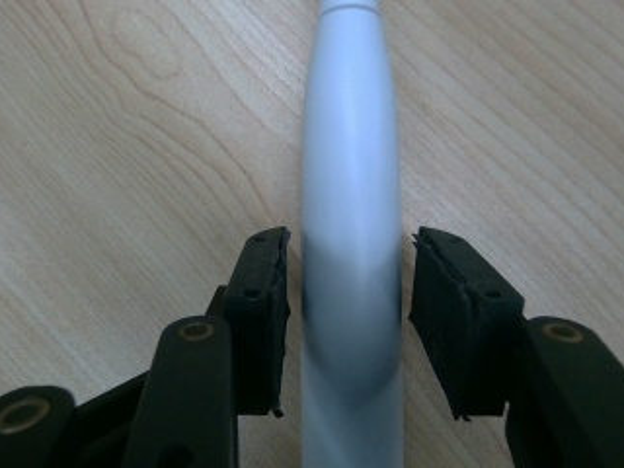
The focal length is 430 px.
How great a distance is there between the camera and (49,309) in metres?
0.119

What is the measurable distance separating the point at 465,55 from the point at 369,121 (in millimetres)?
45

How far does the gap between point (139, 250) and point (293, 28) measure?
76mm

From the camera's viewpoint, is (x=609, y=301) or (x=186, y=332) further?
(x=609, y=301)

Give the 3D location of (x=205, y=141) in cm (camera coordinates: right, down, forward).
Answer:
(-3.0, -2.6, 11.9)

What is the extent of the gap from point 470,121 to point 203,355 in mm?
95

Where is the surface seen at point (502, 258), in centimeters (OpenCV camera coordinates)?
(5.3, 0.7, 11.7)

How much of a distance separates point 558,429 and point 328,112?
0.245ft

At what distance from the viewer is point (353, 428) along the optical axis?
8.9 cm

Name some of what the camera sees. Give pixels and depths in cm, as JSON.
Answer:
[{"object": "white toothbrush-like handle", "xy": [350, 195], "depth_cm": 8.8}]

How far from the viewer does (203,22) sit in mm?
119

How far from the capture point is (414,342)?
0.368 feet

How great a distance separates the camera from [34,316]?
0.392ft

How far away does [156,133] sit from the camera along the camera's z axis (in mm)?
119

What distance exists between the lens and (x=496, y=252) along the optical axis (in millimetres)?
117

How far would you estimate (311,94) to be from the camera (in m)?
0.112

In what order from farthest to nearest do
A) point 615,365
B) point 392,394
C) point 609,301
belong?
point 609,301, point 392,394, point 615,365

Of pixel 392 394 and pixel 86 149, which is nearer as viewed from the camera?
pixel 392 394
